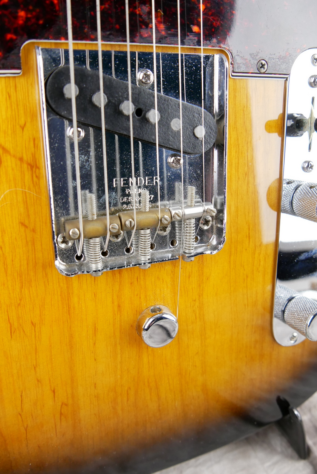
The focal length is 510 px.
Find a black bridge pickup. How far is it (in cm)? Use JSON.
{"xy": [139, 111], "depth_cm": 20.0}
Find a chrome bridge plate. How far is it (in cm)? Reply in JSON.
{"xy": [143, 164], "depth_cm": 20.5}
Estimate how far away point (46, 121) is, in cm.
18.8
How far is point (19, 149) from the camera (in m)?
0.191
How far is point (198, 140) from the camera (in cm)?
21.1
